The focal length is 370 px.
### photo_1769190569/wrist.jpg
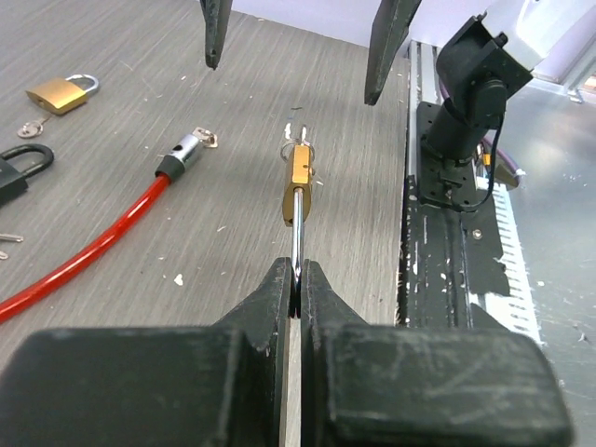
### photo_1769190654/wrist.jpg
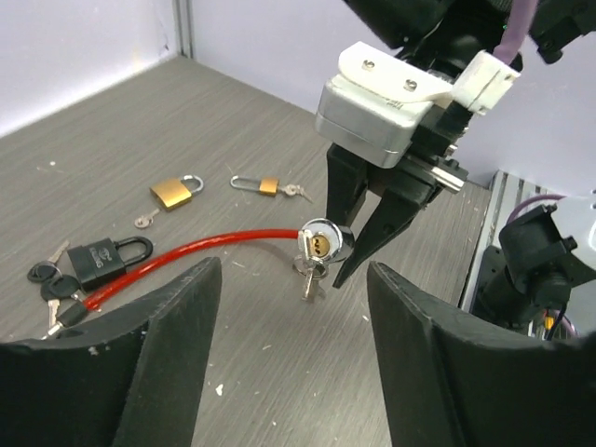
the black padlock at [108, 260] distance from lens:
41.7 centimetres
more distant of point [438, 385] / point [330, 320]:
Point [330, 320]
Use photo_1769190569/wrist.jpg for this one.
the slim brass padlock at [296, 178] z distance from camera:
15.6 centimetres
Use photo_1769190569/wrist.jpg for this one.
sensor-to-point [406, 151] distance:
47.9 centimetres
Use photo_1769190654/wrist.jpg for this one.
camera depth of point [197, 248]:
46.9 centimetres
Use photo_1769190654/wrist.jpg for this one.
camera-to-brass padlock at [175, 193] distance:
50.9 centimetres
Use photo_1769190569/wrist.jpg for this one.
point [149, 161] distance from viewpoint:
38.8 centimetres
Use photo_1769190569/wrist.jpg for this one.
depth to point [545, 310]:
35.2 centimetres
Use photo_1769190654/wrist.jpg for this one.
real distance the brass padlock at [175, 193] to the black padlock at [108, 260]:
13.4 centimetres
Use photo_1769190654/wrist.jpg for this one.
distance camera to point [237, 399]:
36.0 centimetres
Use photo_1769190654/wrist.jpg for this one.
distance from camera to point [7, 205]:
47.7 centimetres
